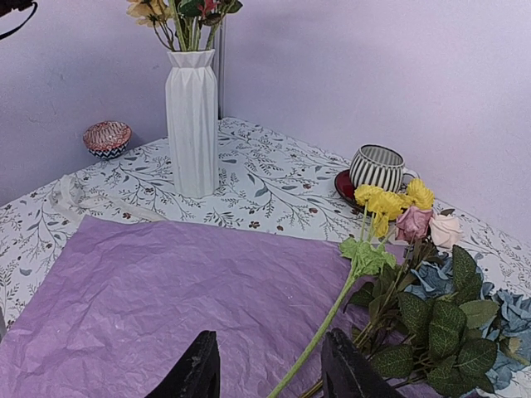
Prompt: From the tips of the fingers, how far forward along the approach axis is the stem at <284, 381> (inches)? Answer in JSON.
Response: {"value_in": 2.7}

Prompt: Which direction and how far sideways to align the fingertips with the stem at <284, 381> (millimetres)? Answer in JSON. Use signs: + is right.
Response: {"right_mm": 16}

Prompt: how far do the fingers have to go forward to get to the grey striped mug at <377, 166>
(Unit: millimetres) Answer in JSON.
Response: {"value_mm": 361}

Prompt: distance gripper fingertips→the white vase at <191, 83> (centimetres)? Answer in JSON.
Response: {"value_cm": 35.9}

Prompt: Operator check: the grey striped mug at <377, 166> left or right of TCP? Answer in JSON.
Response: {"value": "right"}

